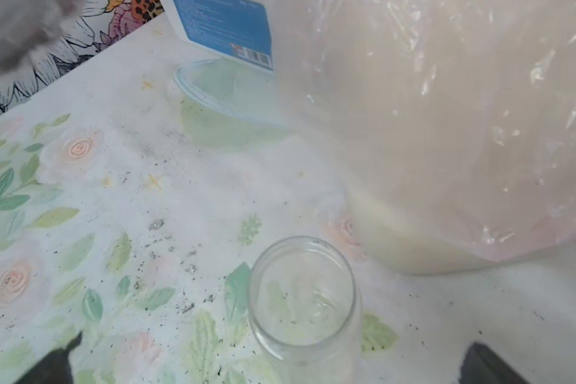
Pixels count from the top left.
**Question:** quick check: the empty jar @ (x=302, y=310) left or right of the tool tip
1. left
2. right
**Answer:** 2

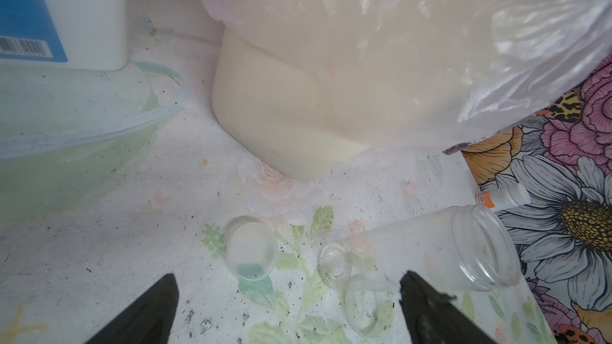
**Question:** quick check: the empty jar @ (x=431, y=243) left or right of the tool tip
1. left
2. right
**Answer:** 2

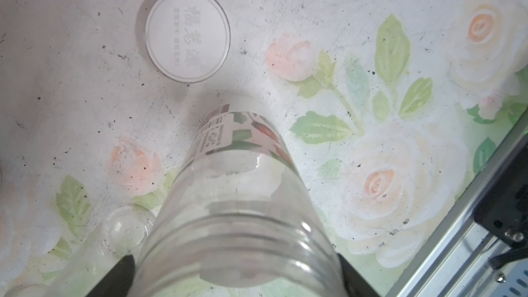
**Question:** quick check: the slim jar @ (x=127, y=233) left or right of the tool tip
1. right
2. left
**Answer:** 2

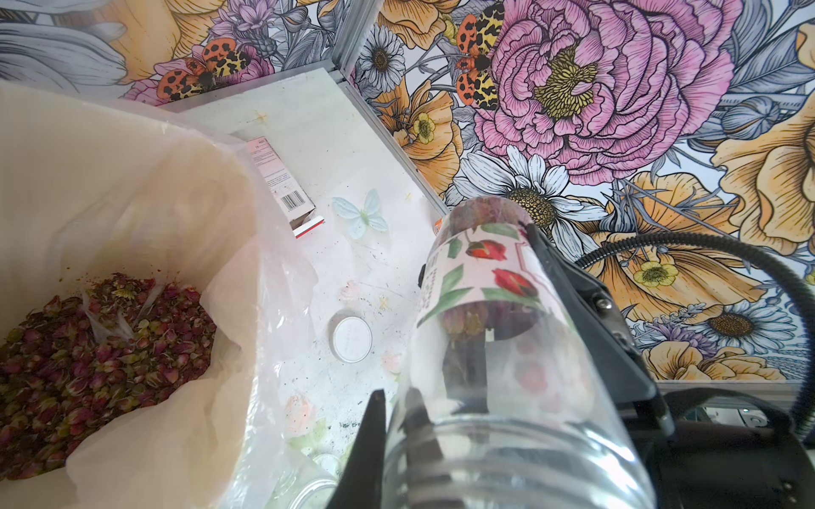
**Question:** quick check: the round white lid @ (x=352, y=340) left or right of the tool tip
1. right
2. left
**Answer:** 2

